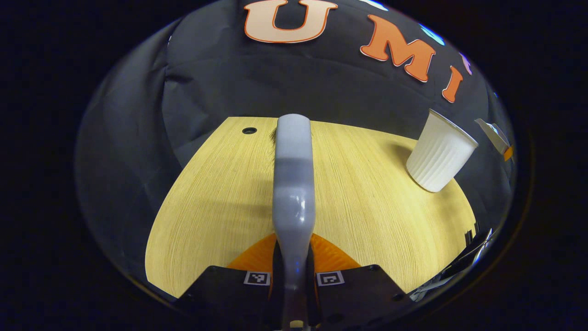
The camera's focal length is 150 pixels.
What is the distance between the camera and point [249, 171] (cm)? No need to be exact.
Roughly 37 centimetres from the viewpoint.
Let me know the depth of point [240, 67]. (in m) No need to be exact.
0.45 metres, roughly.
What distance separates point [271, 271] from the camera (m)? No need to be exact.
Depth: 0.07 metres.
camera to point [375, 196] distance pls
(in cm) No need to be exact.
Roughly 34 centimetres.
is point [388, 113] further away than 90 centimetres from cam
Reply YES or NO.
NO
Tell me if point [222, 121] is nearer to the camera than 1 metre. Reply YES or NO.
YES
